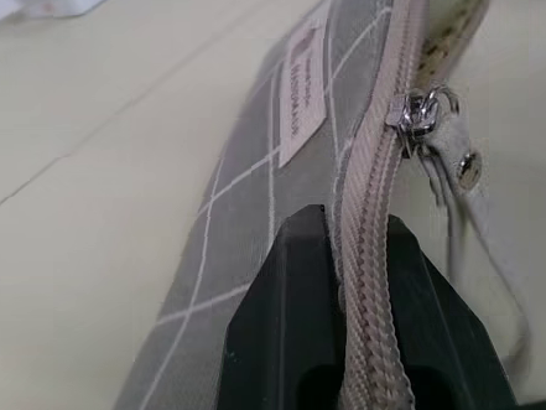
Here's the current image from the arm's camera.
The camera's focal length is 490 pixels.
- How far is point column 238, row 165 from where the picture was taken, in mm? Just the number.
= 165
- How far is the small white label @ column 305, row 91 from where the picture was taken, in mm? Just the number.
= 142
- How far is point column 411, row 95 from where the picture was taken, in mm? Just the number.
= 88
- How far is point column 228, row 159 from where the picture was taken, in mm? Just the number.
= 179
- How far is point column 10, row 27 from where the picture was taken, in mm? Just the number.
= 531
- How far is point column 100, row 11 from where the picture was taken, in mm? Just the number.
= 472
